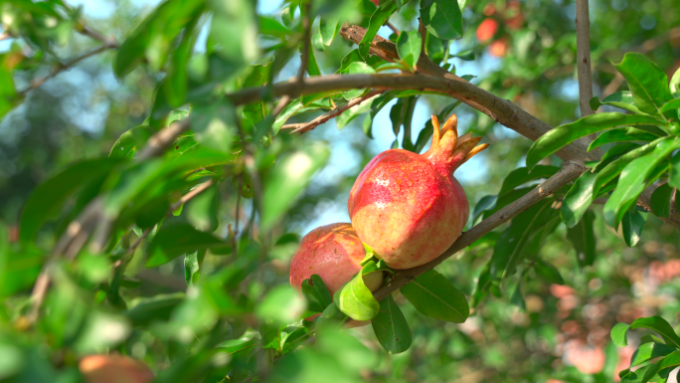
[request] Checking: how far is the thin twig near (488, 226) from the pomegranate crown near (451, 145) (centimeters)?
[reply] Roughly 5.8 centimeters.
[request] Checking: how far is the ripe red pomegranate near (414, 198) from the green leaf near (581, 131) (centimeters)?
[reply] Roughly 10.2 centimeters.
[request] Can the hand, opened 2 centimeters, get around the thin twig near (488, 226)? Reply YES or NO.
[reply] YES.
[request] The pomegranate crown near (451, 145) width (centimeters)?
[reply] The pomegranate crown near (451, 145): about 3.1 centimeters.
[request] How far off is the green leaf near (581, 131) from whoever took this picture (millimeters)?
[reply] Looks like 406 millimeters.
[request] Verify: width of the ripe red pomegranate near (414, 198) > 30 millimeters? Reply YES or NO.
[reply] YES.
